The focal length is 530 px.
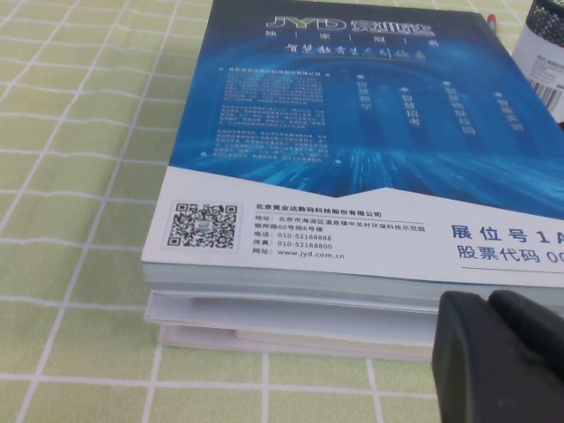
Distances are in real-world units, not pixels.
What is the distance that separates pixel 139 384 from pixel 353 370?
0.094m

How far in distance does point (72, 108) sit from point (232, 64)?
0.423ft

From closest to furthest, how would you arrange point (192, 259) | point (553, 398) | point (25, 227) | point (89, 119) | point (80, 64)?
1. point (553, 398)
2. point (192, 259)
3. point (25, 227)
4. point (89, 119)
5. point (80, 64)

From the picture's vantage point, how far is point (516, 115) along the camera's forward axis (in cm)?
31.0

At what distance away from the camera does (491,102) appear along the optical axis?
320 mm

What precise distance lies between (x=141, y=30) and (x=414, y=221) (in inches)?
13.97

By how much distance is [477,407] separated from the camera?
68 mm

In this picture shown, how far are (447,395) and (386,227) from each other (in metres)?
0.164

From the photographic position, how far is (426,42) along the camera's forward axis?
375 millimetres

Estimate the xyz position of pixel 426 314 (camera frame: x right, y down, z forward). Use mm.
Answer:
(69, 44, 246)

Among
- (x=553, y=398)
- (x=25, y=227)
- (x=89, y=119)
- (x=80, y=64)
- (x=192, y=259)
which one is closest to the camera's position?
(x=553, y=398)

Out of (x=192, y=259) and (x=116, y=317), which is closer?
(x=192, y=259)

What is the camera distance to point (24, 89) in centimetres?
39.7

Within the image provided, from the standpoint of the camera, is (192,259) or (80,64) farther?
(80,64)

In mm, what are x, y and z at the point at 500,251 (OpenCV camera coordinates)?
(95, 14, 227)

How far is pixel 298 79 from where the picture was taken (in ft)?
1.062

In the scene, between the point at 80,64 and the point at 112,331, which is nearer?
the point at 112,331

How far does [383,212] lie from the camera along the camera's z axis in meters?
0.240

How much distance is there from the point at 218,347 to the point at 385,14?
288mm

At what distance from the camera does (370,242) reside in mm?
226

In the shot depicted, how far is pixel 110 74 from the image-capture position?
0.424m

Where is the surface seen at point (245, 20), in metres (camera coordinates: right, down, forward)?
(-0.022, -0.140, 0.380)

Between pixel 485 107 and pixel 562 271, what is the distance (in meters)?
0.128
